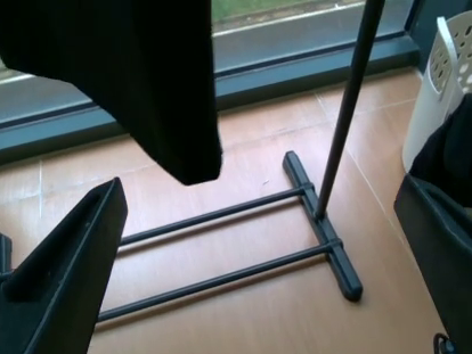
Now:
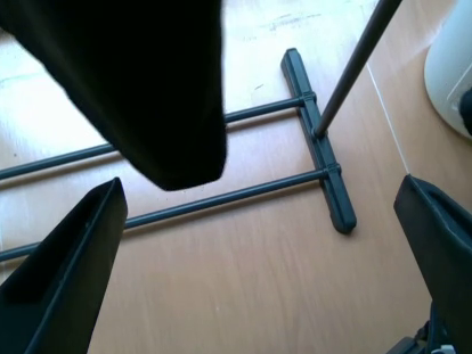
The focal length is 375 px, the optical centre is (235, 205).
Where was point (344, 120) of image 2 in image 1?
[341, 204]
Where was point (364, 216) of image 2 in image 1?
[369, 284]
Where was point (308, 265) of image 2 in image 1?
[323, 333]
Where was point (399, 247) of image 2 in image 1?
[406, 311]
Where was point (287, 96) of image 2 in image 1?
[290, 187]
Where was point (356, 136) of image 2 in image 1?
[352, 216]
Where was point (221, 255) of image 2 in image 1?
[241, 327]
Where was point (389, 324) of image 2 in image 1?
out of view
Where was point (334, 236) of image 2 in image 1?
[344, 303]
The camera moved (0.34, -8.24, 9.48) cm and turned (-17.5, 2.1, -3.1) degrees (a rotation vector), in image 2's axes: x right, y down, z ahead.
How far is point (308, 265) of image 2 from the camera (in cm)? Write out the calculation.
Match in image 1: (323, 333)
Lens distortion: small
Without the rotation = (323, 333) rotated by (17.5, -2.1, 3.1) degrees = (301, 217)
Disparity in y = 217 - 265 = -48 px
Pixels from centre = 217 - 205 = 12 px
Depth = (focal length × move down - pixels from centre × move ahead) / disparity = (375 × (-8.24) - 12 × 9.48) / (-48) = (-3090 - 113.76) / (-48) = -3203.76 / (-48) = 66.7 cm
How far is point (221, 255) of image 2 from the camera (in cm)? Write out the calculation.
Match in image 1: (241, 327)
Lens distortion: small
Without the rotation = (241, 327) rotated by (17.5, -2.1, 3.1) degrees = (224, 208)
Disparity in y = 208 - 255 = -47 px
Pixels from centre = 208 - 205 = 3 px
Depth = (focal length × move down - pixels from centre × move ahead) / disparity = (375 × (-8.24) - 3 × 9.48) / (-47) = (-3090 - 28.44) / (-47) = -3118.44 / (-47) = 66.3 cm
